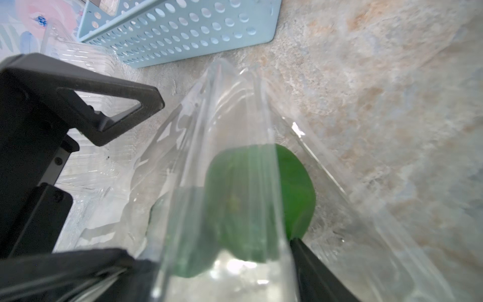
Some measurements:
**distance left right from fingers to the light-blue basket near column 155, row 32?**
My estimate is 0.090 m left.

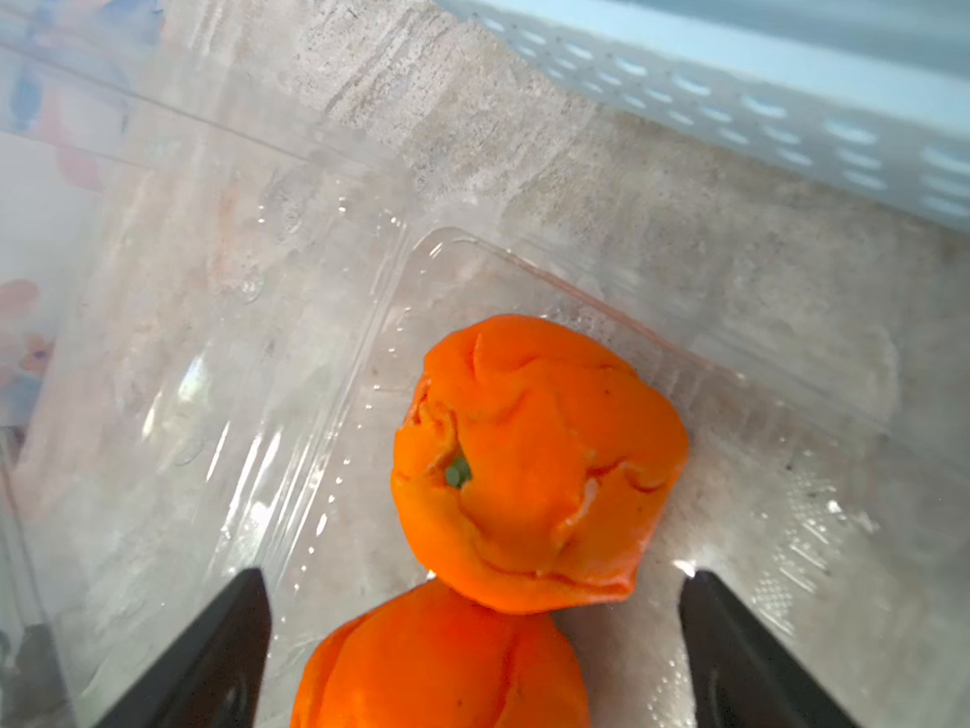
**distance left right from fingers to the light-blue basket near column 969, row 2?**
My estimate is 0.100 m right.

